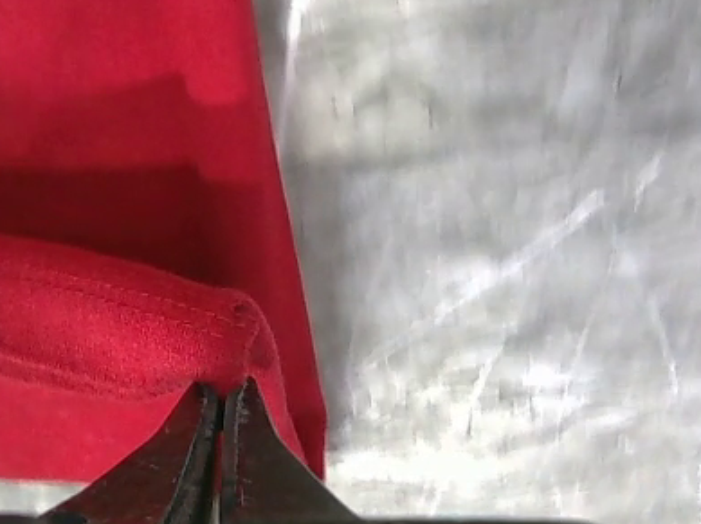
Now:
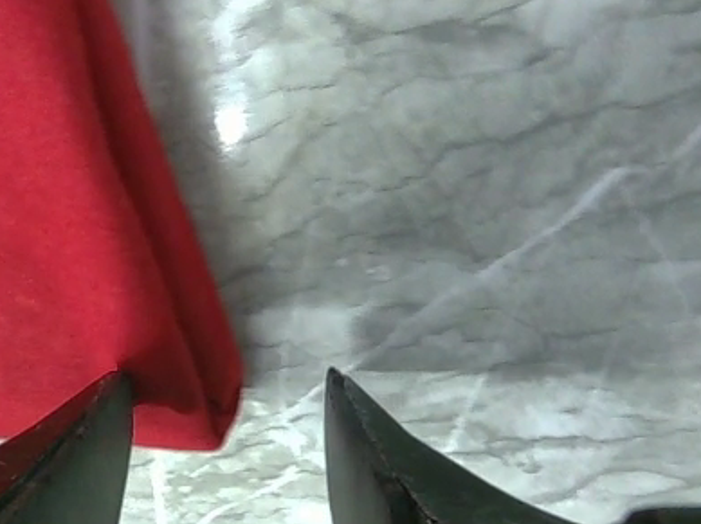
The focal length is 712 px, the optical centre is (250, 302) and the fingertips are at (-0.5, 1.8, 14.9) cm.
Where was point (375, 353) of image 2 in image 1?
[426, 329]
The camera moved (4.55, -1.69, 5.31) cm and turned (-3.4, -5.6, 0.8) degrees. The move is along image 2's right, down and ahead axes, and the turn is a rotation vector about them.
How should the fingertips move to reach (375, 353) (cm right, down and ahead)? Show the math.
Match in image 1: (426, 329)
Lens distortion: small
Without the rotation = (426, 329) rotated by (3.4, 5.6, -0.8) degrees = (502, 284)
Shift in x = 502 - 375 = 127 px
Pixels from centre = 502 - 250 = 252 px
Depth = (focal length * move right - pixels from centre * move ahead) / shift = (712 * 4.55 - 252 * 5.31) / 127 = (3239.6 - 1338.12) / 127 = 1901.48 / 127 = 15.0 cm
Right of the camera = (x - centre x) * depth / focal length = (375 - 250) * 15.0 / 712 = 2.6 cm
Down from the camera = (y - centre y) * depth / focal length = (353 - 302) * 15.0 / 712 = 1.1 cm
From the fingertips = (right, down, depth) - fingertips = (2.6, 1.1, 15.0) - (-0.5, 1.8, 14.9) = (3.1, -0.7, 0.1) cm
Between the fingers? maybe
